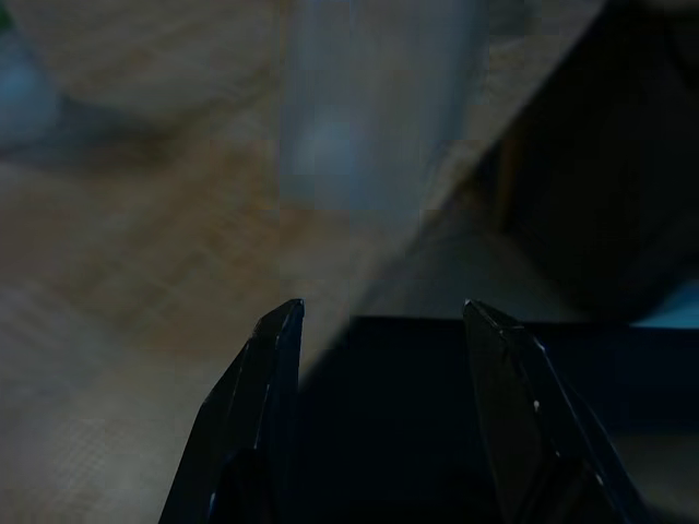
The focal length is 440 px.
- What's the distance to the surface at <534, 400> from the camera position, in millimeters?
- approx. 72 mm
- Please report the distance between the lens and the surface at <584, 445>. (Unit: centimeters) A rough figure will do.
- approx. 7 cm
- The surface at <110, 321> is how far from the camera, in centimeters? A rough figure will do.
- approx. 18 cm
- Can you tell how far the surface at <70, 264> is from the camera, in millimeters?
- approx. 201 mm
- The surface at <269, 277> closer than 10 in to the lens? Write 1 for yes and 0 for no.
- 1
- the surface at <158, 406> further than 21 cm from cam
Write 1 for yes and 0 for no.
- 0
